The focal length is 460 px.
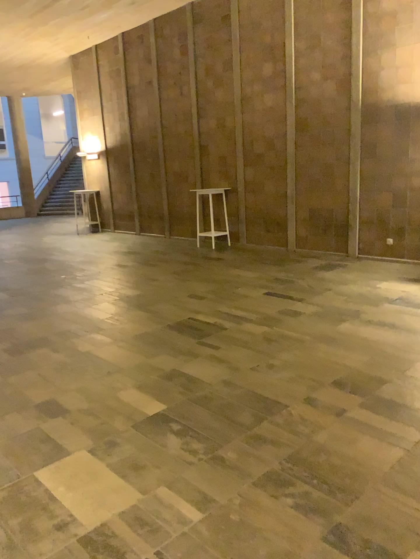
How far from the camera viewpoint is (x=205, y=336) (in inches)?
173

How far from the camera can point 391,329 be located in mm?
4309

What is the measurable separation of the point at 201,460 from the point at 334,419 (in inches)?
34.8

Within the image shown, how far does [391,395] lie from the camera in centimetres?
310

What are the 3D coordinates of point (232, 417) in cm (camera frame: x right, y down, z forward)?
(14, 91, 292)

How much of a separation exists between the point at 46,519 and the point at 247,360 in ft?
6.64

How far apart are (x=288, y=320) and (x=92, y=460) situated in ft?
8.62

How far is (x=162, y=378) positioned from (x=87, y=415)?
0.68 meters

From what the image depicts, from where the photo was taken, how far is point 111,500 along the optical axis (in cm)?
222

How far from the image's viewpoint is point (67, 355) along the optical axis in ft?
13.2

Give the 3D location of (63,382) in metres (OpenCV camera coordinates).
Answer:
(-1.10, 0.83, 3.53)

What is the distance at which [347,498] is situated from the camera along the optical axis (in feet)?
7.11

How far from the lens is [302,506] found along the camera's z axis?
2.12 m

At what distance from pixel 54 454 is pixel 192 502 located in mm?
906

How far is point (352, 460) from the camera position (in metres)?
2.43

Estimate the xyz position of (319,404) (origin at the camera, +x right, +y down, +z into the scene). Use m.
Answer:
(0.72, 0.85, 3.03)

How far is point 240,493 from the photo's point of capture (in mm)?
2229
